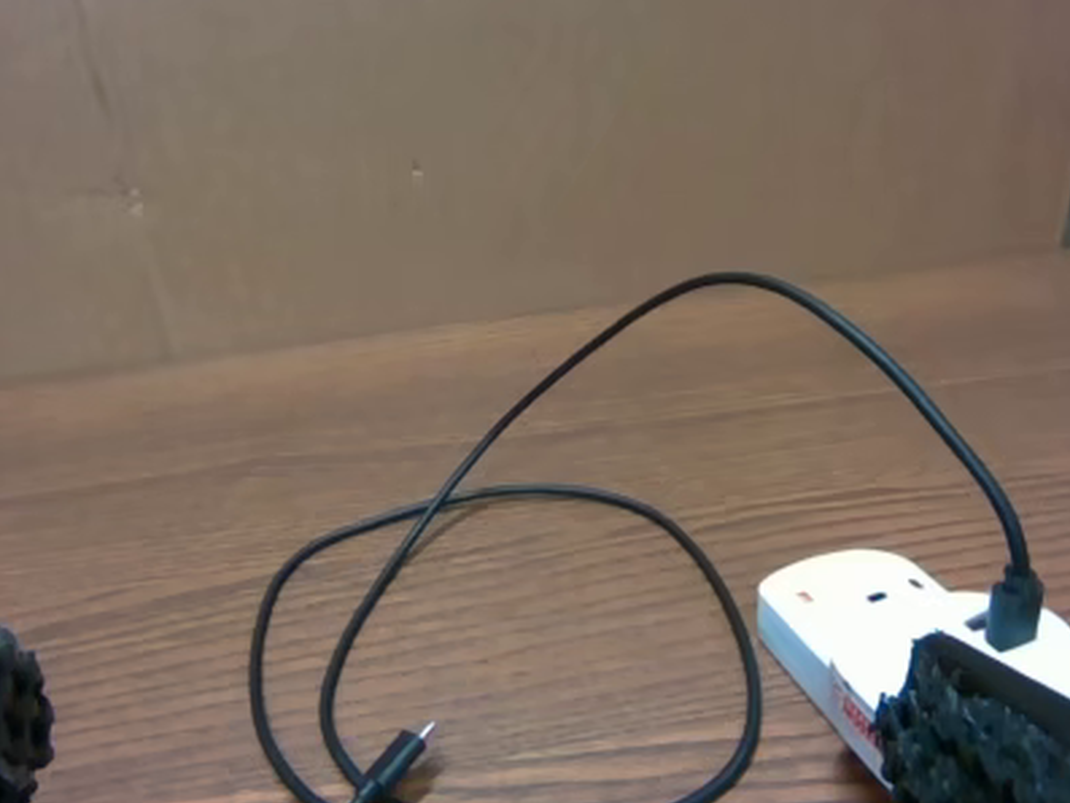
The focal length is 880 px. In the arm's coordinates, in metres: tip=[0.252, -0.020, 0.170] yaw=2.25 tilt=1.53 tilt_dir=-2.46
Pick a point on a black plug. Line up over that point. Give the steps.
Black plug: pixel (1017, 596)
Going straight down, the gripper lands: below the image
Offset right in the image ~ 0.135 m
Offset up in the image ~ 0.113 m
Image right, in the arm's axes = (cos(yaw), sin(yaw)) = (cos(2.25), sin(2.25)) = (-0.628, 0.778)
Image up, in the arm's axes = (-sin(yaw), cos(yaw)) = (-0.778, -0.628)
Move = offset right * image right + offset up * image up = 0.135 * (-0.628, 0.778) + 0.113 * (-0.778, -0.628) = (-0.173, 0.034) m
Goal = tip + move = (0.252, -0.020) + (-0.173, 0.034) = (0.079, 0.014) m
Distance to move = sqrt((-0.173)**2 + 0.034**2) = 0.176 m
Already lined up (within 0.02 m)? 0.176 >= 0.02, so no
